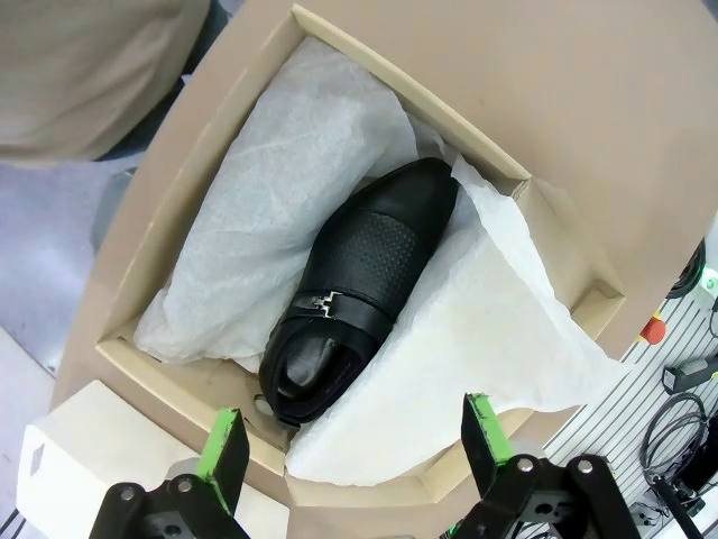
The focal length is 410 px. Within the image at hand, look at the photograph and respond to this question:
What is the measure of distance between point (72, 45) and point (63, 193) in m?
1.402

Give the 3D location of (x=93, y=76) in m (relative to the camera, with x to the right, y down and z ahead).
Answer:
(-0.305, -0.232, 0.362)

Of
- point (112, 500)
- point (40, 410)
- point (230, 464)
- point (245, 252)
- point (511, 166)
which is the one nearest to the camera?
point (112, 500)

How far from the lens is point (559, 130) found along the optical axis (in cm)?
37.2

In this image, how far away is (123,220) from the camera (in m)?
0.367

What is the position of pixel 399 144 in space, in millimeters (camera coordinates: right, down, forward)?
(33, -107, 315)

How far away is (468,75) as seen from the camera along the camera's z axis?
1.181 ft

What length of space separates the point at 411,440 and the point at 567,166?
0.324 meters

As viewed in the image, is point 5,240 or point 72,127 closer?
point 72,127

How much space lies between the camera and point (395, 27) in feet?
1.133

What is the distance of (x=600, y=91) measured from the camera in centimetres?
35.9

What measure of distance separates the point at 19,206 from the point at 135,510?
1.987 m

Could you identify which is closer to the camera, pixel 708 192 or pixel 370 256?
pixel 370 256

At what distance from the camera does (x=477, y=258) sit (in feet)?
0.914

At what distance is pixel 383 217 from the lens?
1.030 ft

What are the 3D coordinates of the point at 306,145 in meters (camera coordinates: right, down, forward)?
(-0.037, -0.096, 0.286)

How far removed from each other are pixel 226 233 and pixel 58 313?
1.749 m

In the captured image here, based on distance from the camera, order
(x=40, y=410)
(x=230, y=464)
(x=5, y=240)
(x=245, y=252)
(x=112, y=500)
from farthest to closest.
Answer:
1. (x=40, y=410)
2. (x=5, y=240)
3. (x=245, y=252)
4. (x=230, y=464)
5. (x=112, y=500)

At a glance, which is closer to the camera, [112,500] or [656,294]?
[112,500]

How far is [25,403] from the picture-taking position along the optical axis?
1.524 meters

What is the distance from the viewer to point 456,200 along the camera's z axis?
12.88 inches

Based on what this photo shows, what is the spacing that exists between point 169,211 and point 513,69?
0.350 metres

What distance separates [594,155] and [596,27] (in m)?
0.151
